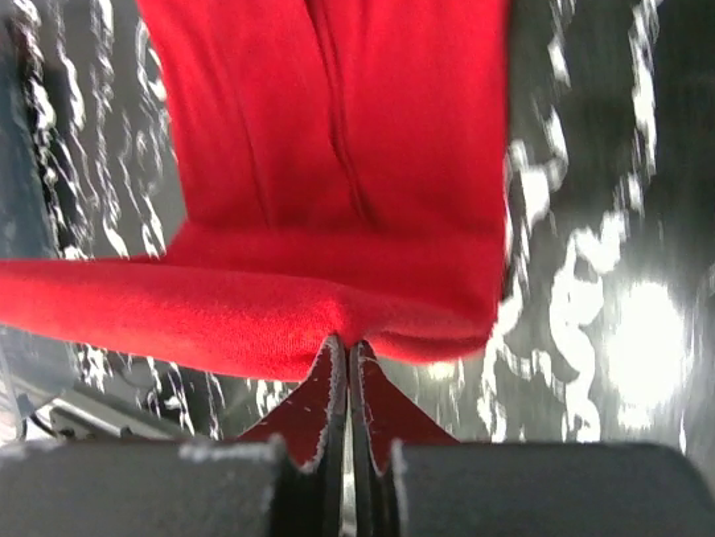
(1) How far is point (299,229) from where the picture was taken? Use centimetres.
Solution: 34 cm or so.
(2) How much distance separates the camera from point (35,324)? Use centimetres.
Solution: I'd estimate 23 cm.
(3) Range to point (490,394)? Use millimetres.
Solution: Point (490,394) sits about 309 mm away.
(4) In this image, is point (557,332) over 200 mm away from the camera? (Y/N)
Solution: Y
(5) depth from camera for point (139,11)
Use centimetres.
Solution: I'd estimate 38 cm.
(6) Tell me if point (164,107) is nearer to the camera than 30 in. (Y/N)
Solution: Y
